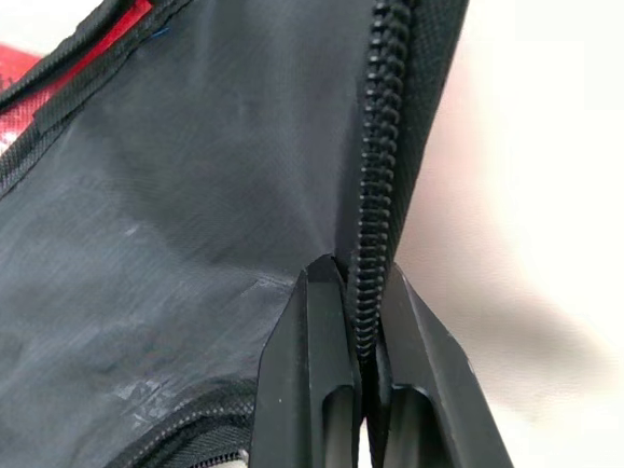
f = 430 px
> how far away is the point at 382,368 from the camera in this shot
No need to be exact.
About 6cm
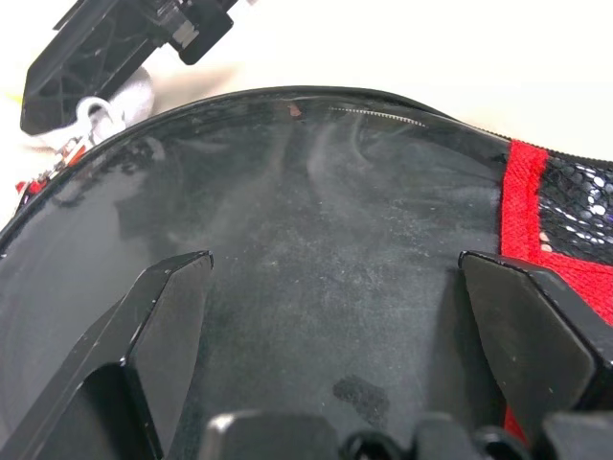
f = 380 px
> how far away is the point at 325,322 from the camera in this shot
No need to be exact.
About 10cm
